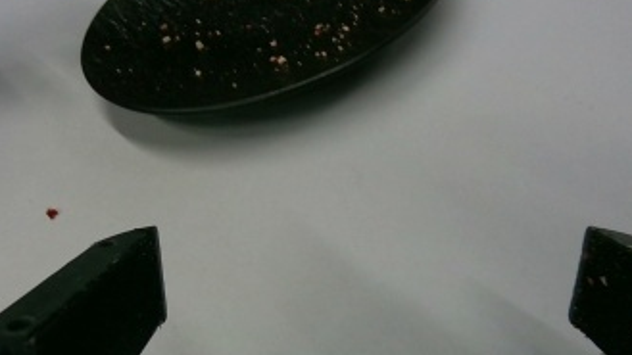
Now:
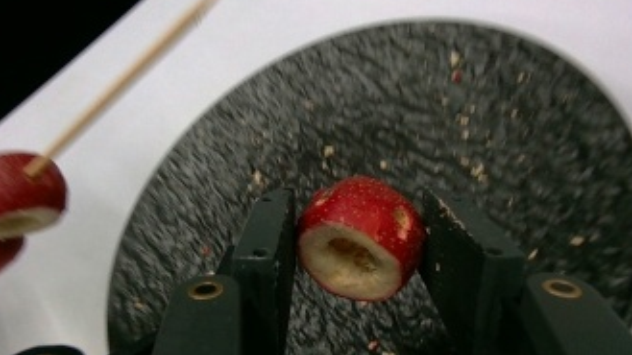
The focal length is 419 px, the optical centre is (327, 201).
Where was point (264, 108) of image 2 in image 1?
out of view
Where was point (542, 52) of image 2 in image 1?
out of view
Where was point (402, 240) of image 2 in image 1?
moved
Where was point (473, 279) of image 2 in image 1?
on the gripper
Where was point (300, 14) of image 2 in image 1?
out of view
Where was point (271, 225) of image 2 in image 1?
on the gripper
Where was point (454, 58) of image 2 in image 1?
out of view
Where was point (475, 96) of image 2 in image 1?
out of view
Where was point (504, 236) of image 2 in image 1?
on the gripper
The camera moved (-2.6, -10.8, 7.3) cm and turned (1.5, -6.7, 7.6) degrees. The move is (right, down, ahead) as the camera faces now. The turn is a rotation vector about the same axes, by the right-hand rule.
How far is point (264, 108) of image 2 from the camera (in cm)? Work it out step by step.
Same point in image 1: out of view, so can't triangulate
Depth ≈ 22.4 cm
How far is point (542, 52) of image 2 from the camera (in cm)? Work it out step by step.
Same point in image 1: out of view, so can't triangulate
Depth ≈ 16.2 cm
